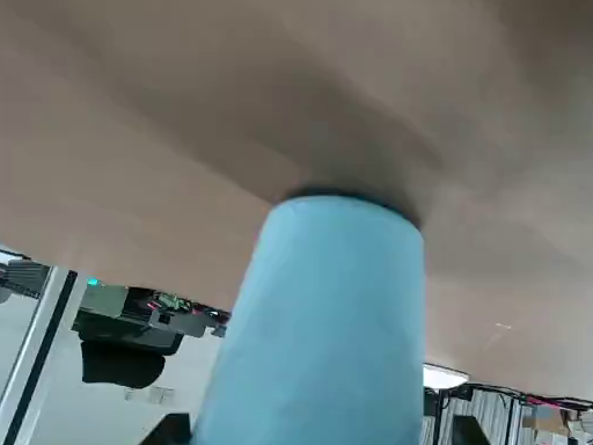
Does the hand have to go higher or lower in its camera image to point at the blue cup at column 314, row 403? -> up
